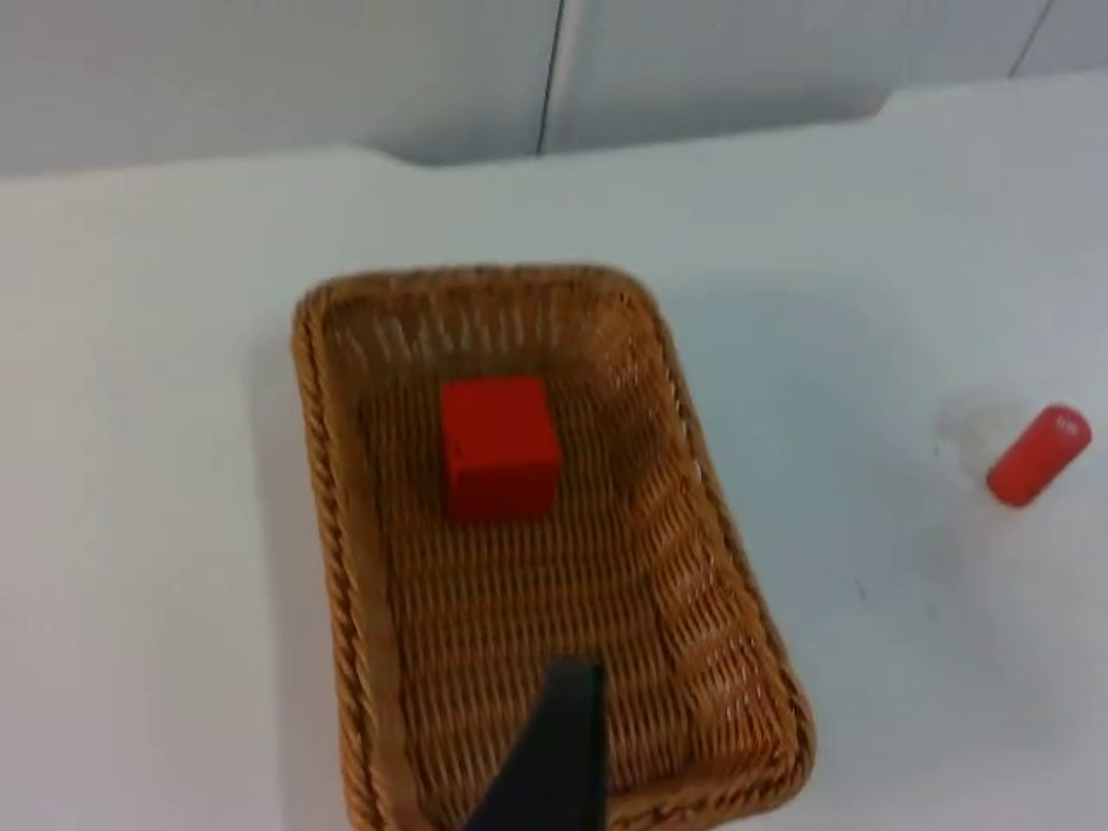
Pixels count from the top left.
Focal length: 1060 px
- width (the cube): 2.2 inches
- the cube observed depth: 19.5 inches
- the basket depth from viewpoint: 18.4 inches
